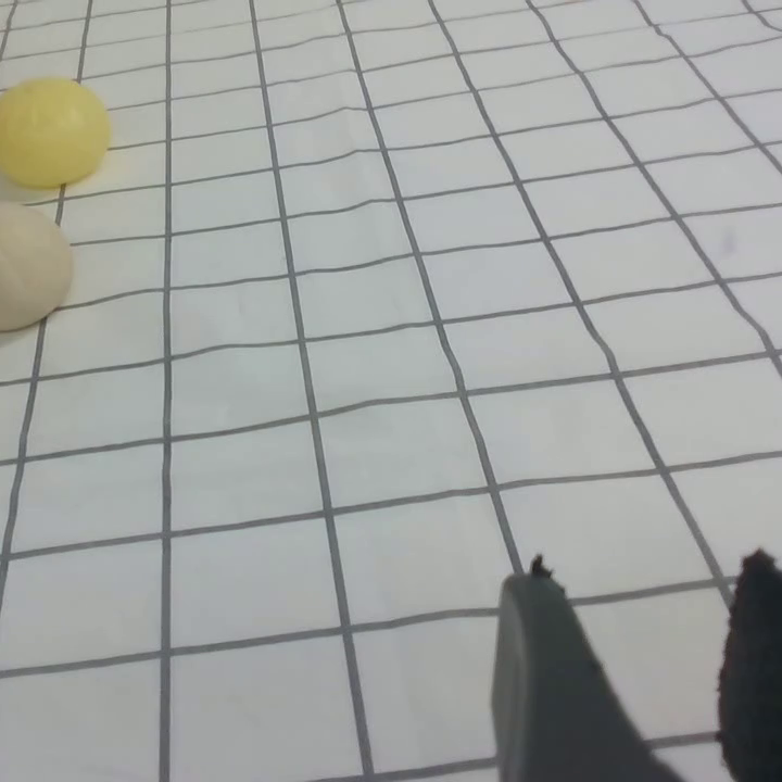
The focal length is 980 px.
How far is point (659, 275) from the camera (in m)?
0.34
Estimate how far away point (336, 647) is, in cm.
25.5
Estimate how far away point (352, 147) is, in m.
0.44
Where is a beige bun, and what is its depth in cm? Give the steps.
Location: (1, 266)
Endpoints: (1, 202), (1, 331)
Size in the image = 331 − 202 = 129 px
True size ≈ 4.7 cm
Depth = focal length × true size ÷ size in the image = 980 × 4.7 ÷ 129 = 35.7 cm
